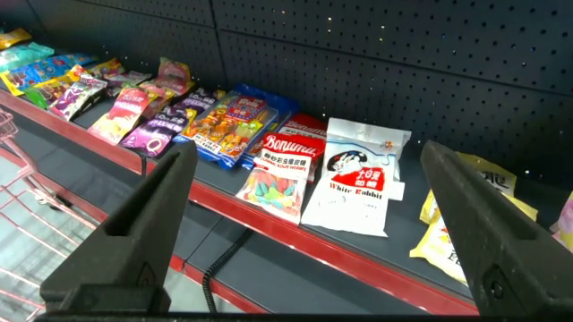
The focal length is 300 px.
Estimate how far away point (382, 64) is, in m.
0.547
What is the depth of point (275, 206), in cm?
50.8
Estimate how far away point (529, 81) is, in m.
0.456
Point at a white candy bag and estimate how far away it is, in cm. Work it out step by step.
Pixel: (359, 183)
Edges: (322, 171), (403, 185)
Span in the image = sqrt((403 - 322)^2 + (185 - 171)^2) = 82 px
Physical span ≈ 13.9 cm
Distance = focal length * physical span / span in the image = 300 * 13.9 / 82 = 50.9 cm
